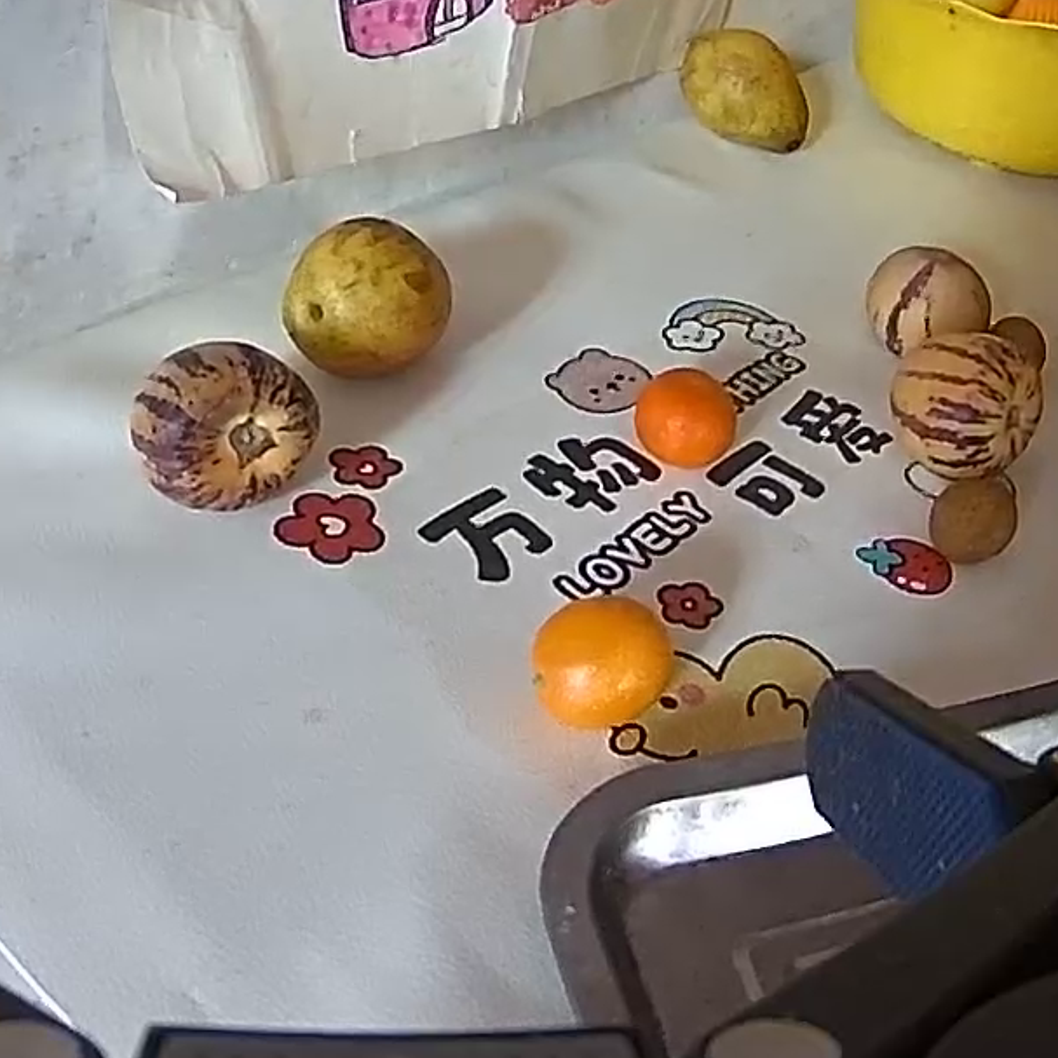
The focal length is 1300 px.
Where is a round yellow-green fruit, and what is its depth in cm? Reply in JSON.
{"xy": [366, 295], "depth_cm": 41.3}
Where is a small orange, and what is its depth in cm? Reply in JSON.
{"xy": [600, 656], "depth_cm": 31.3}
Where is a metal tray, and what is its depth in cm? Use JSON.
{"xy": [687, 884], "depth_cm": 28.2}
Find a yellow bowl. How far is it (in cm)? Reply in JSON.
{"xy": [1036, 98], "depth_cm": 59.4}
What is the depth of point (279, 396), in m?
0.37
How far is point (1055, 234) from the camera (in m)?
0.59
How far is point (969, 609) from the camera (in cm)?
37.0
